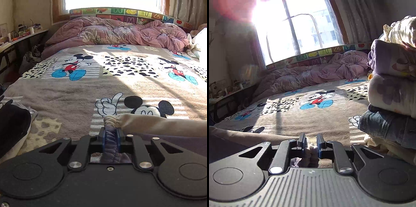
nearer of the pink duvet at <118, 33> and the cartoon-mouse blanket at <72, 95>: The cartoon-mouse blanket.
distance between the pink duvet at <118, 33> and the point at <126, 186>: 123cm.
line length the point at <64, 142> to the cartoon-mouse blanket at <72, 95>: 32cm.
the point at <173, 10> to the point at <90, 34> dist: 118cm.
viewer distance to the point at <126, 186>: 5cm.
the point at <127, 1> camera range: 105cm.
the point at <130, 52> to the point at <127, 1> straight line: 94cm.
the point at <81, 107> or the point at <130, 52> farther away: The point at <130, 52>.
